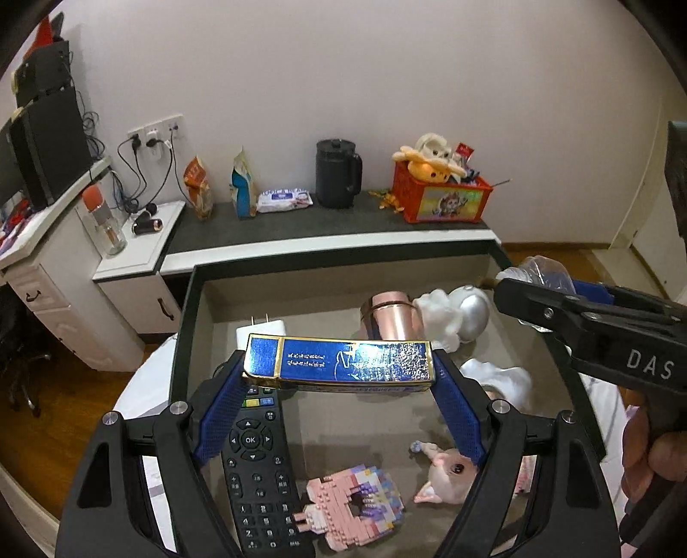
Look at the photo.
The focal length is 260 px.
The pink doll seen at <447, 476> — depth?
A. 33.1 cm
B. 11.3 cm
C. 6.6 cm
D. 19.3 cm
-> B
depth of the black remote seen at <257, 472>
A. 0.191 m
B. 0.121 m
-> B
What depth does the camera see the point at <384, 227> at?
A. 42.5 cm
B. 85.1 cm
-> B
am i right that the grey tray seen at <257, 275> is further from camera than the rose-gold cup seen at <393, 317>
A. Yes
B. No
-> A
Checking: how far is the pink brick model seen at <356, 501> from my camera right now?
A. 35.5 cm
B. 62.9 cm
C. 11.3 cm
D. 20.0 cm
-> C
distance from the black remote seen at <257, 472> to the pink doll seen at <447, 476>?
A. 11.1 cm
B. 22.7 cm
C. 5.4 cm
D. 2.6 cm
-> A
